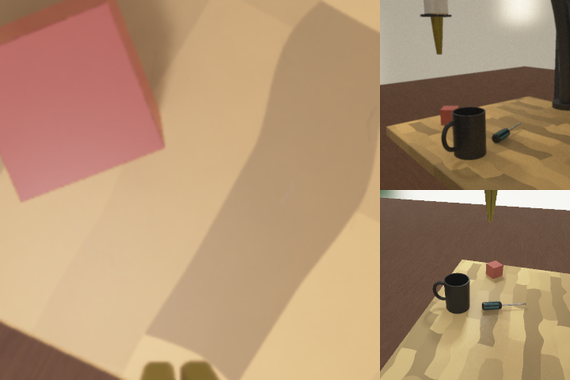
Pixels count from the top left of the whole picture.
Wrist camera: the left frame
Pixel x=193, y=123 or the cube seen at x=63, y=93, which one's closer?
the cube seen at x=63, y=93
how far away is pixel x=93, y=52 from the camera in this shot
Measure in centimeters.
~29.7 cm
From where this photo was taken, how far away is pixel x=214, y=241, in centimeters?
~36.4 cm
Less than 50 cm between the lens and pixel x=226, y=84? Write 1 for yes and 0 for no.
1
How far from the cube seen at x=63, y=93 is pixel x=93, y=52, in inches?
~0.6 in
